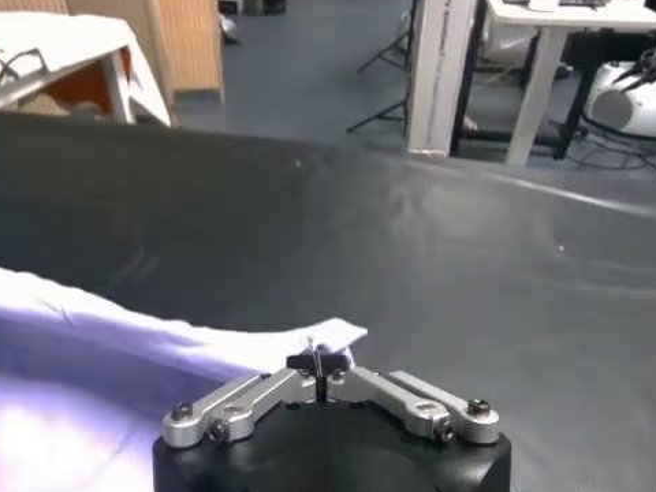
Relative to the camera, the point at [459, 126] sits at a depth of 2.111m.
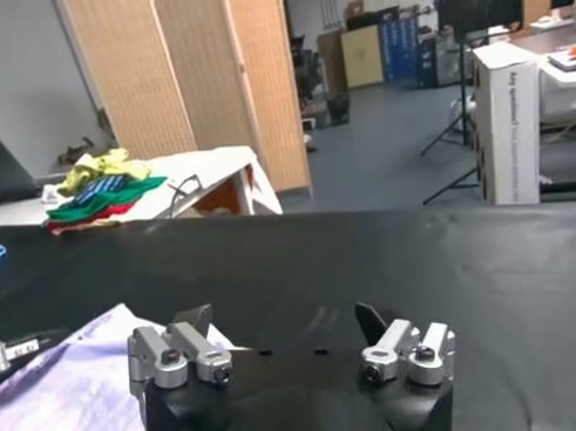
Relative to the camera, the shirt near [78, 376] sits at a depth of 0.349m.
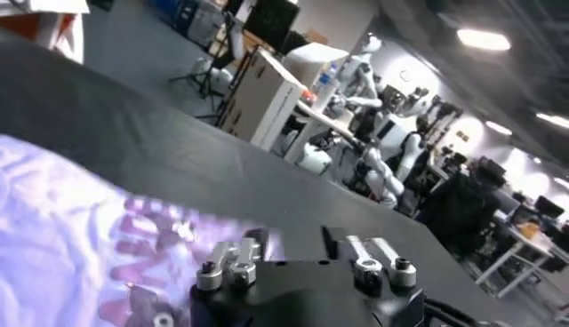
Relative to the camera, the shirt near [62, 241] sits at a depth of 0.234m.
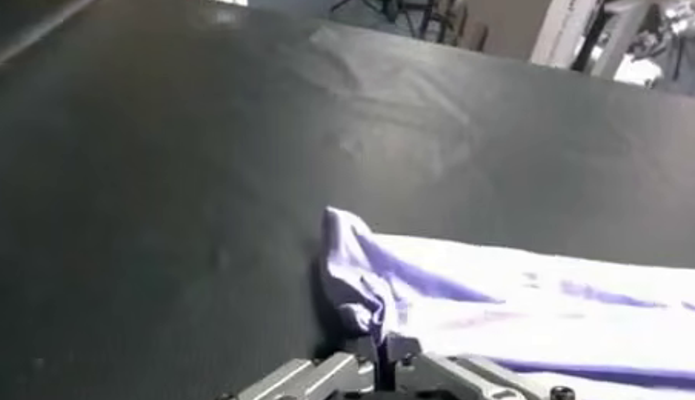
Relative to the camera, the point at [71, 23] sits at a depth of 0.441m.
